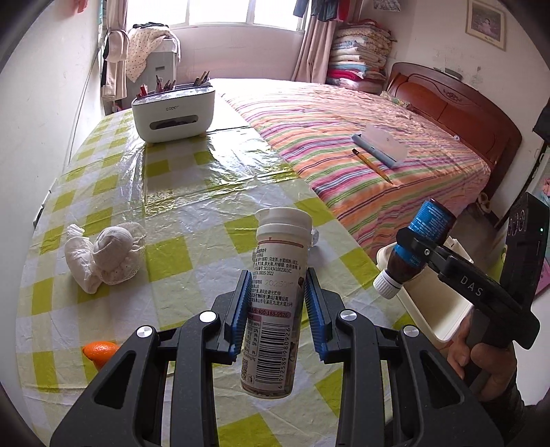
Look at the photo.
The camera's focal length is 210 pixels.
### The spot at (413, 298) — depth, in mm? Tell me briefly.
The camera sees the spot at (413, 298) at a depth of 388 millimetres.

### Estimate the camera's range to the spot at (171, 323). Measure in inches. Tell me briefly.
In camera coordinates, the spot at (171, 323) has a depth of 7.0 inches.

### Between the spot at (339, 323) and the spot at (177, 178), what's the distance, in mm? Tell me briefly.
The spot at (177, 178) lies at a distance from the spot at (339, 323) of about 354 millimetres.

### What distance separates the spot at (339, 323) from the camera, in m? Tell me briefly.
The spot at (339, 323) has a depth from the camera of 0.074 metres.

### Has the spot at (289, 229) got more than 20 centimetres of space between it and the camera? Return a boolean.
false

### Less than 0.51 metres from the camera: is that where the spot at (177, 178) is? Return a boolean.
true

